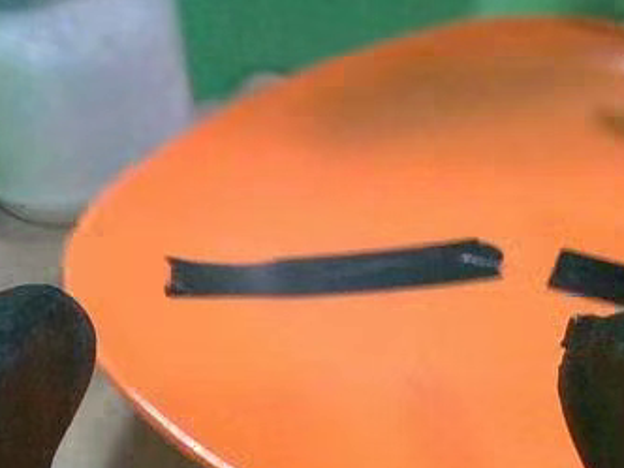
**Please tell me the depth of pixel (237, 25) as seen from the camera.**
Pixel (237, 25) sits about 0.411m away.

**camera to pixel (515, 66) distance pls**
It's about 0.278m away.

**Relative to the camera, is pixel (130, 316) nearer than pixel (467, 62)? Write 1 for yes and 0 for no.**
1

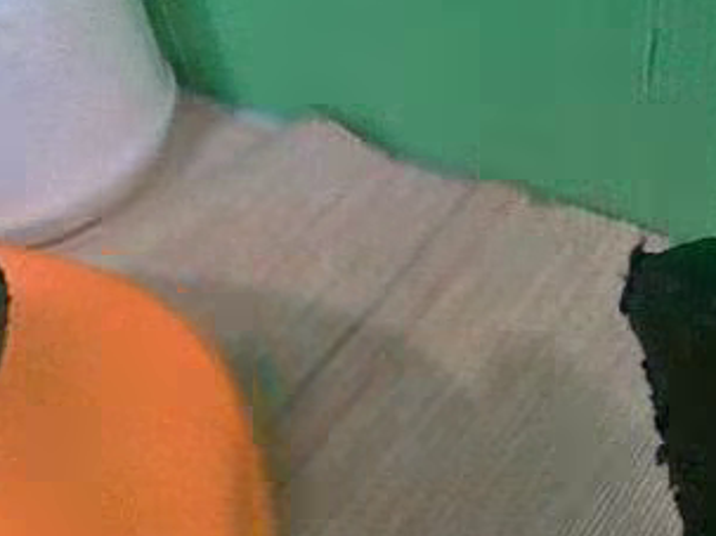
**Please tell me the depth of pixel (677, 426) as seen from the camera.**
Pixel (677, 426) sits about 0.095m away.

**camera to pixel (570, 293) distance pls**
It's about 0.251m away.

**Relative to the camera, is pixel (183, 79) nearer than pixel (464, 404)? Write 1 for yes and 0 for no.**
0

